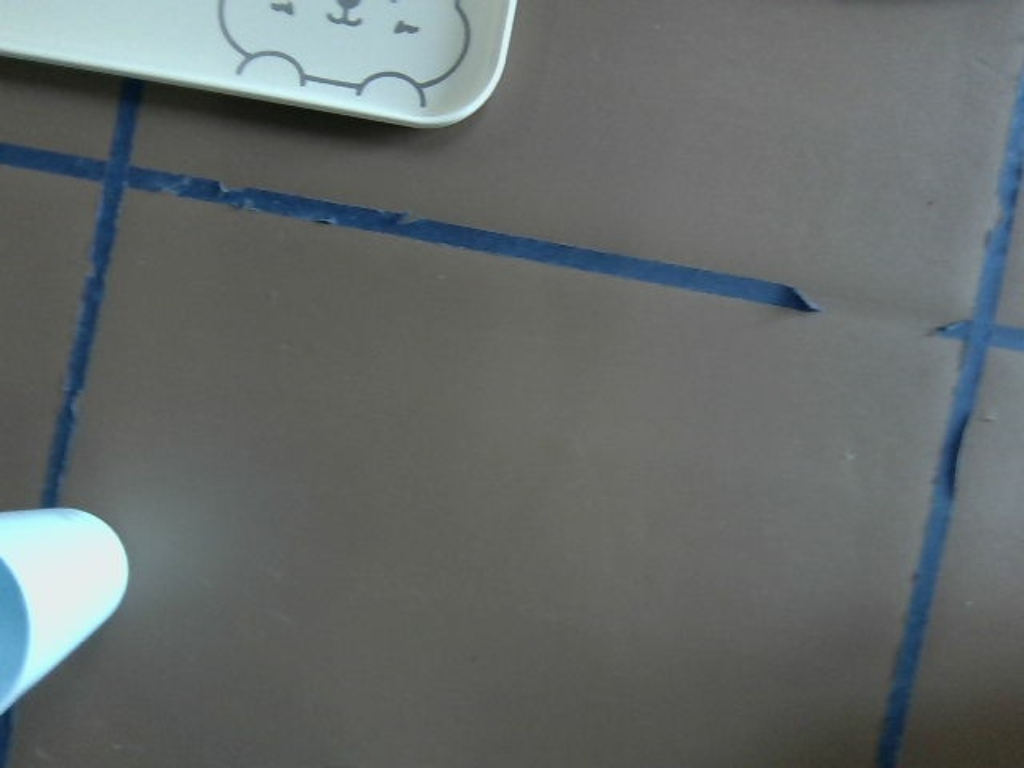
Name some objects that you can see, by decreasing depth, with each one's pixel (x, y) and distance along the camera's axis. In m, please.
1. blue tape: [68, 165]; 0.332 m
2. blue tape: [114, 180]; 0.332 m
3. blue tape: [202, 189]; 0.332 m
4. white tray: [412, 63]; 0.330 m
5. blue tape: [978, 335]; 0.330 m
6. white cup: [64, 572]; 0.280 m

